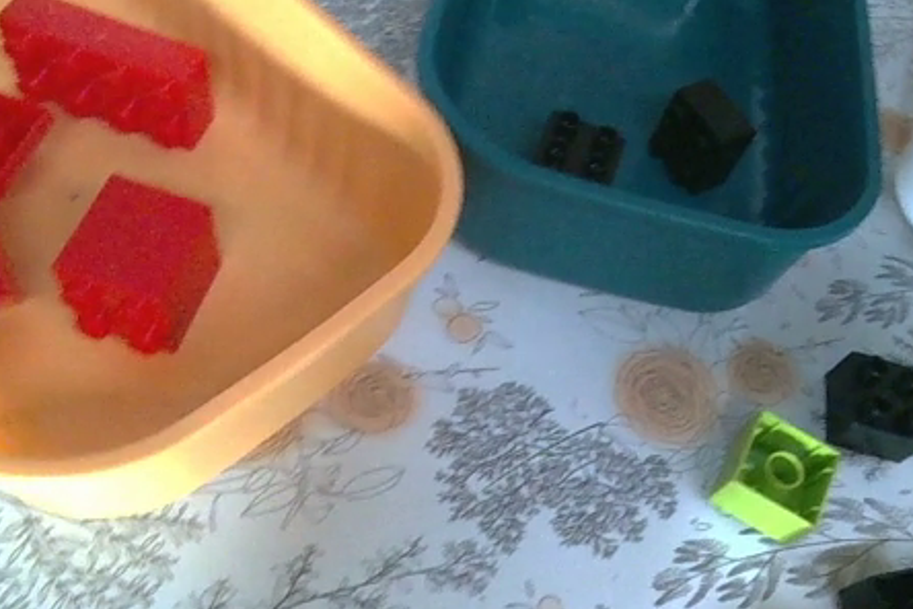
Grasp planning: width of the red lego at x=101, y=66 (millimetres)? 34mm
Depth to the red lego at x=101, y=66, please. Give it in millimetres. 265mm
